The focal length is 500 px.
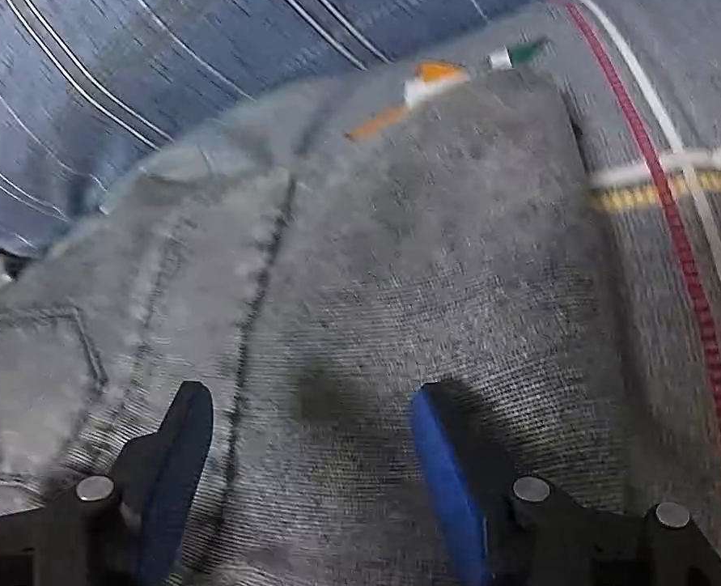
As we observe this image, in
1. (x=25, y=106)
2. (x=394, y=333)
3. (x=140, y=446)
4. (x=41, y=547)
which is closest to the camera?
(x=41, y=547)

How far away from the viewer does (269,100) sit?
282mm

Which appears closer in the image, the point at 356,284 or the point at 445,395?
the point at 445,395

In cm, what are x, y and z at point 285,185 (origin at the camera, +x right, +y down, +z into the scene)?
(-3.2, -4.6, 21.1)

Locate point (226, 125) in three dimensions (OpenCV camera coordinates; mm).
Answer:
(-83, -105, 292)

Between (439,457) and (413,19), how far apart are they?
0.236 m

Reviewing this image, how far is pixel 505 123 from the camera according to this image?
160 millimetres

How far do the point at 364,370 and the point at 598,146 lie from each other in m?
0.108

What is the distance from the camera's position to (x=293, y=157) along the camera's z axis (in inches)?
9.15

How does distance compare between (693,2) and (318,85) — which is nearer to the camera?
(693,2)

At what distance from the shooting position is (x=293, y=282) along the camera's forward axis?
0.175 m

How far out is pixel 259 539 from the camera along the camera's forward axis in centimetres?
13.1

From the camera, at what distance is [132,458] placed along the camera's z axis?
8.4 centimetres

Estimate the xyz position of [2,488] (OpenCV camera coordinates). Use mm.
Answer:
(-185, 109, 199)

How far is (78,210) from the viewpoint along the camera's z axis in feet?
1.223

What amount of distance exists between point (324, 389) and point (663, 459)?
0.327 feet

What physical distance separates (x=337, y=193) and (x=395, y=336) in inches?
2.70

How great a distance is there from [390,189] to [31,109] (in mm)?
307

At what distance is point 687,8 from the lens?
154 mm

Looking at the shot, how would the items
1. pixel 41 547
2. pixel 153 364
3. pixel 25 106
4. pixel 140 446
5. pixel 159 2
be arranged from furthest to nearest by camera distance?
pixel 25 106 → pixel 159 2 → pixel 153 364 → pixel 140 446 → pixel 41 547

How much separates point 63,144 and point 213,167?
0.157 m

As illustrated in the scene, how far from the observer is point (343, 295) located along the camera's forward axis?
161 millimetres

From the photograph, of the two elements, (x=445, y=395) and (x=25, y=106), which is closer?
(x=445, y=395)
